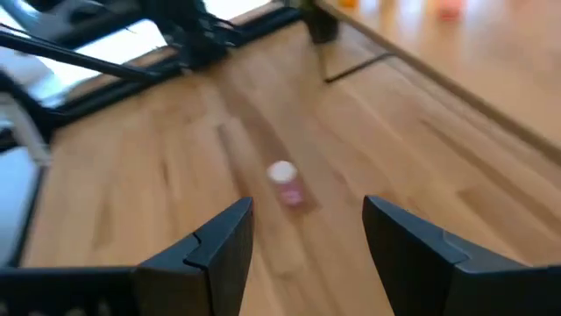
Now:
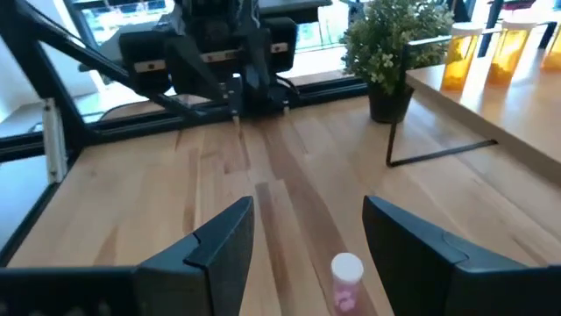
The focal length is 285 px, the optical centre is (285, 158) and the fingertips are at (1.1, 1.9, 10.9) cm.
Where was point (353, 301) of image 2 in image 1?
[301, 196]
